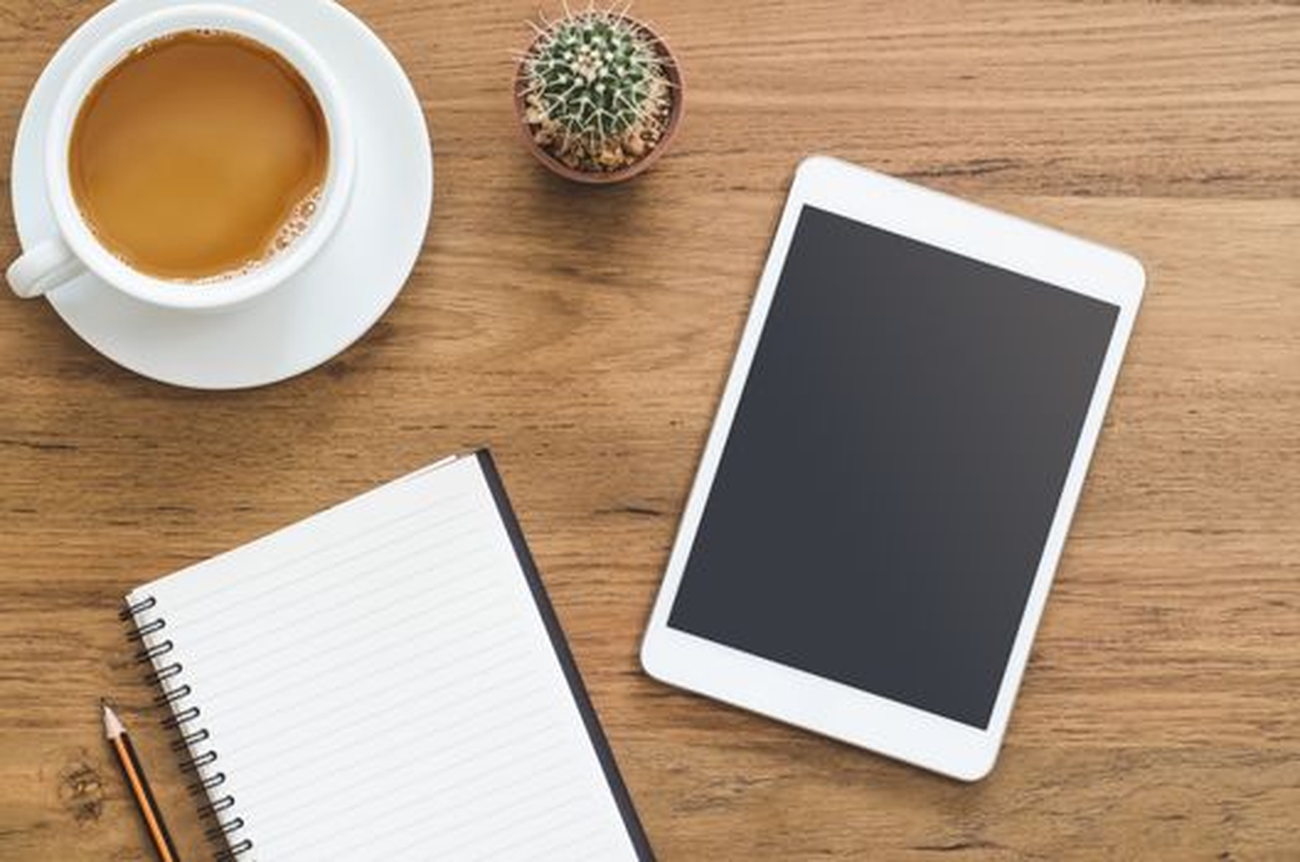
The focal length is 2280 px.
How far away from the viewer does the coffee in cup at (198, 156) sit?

79.0 cm

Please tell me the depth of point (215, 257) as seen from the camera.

79.3 cm

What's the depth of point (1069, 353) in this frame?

83.6 cm

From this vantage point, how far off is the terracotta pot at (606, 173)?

81.0 cm

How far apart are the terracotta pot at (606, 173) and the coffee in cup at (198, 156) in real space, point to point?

14.3 cm

